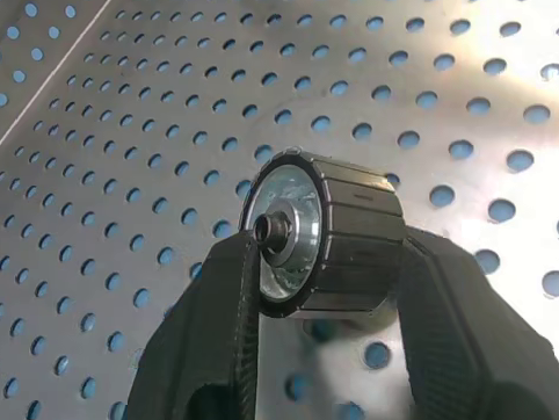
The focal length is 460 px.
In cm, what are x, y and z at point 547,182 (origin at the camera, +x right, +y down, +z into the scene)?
(6.8, -0.7, 11.4)

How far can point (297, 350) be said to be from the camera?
120 mm

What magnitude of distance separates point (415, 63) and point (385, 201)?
0.249 ft

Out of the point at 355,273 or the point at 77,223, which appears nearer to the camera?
the point at 355,273

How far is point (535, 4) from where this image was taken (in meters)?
0.14

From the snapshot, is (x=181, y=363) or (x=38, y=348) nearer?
(x=181, y=363)

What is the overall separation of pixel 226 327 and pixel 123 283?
103mm

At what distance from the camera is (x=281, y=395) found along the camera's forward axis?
11.6cm

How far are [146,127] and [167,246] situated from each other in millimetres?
65

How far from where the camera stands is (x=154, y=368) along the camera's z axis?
6.3 cm

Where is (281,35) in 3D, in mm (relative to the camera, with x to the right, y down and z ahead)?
(1, -72, 187)

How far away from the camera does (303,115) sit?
16.0cm

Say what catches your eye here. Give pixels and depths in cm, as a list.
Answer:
- metal rollers [351,237]: 8.9 cm

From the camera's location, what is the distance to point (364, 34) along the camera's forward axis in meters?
0.17

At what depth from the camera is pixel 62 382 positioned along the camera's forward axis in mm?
147

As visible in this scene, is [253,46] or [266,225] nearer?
[266,225]

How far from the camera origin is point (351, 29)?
0.17m

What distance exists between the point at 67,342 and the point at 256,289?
103mm
